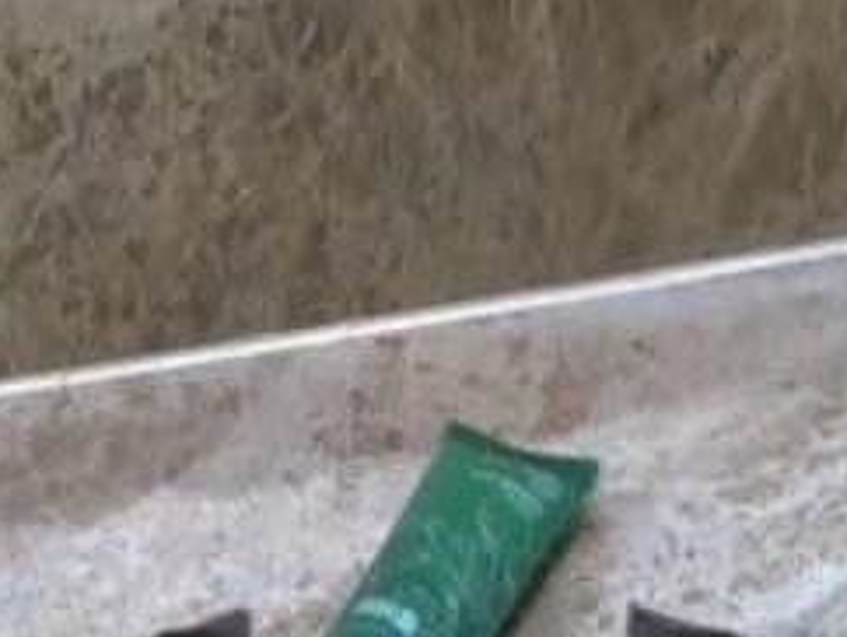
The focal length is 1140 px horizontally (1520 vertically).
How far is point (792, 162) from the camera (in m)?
0.313
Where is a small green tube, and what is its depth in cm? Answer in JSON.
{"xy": [495, 509], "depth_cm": 23.7}
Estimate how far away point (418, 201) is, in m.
0.302
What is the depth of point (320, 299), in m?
0.309
